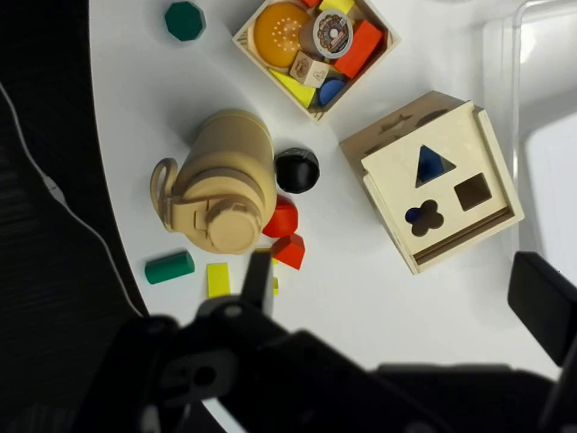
(1) Looking at this photo, what's the depth of the wooden shape-sorter cube seen at 442,186? Give it in centimeters.
Solution: 48.0
(2) Quick one: depth of the point at 227,358? Give it in centimeters.
Solution: 11.1
(3) Estimate the camera's range to the bottle seen at 240,141. Give it in centimeters.
Solution: 41.5
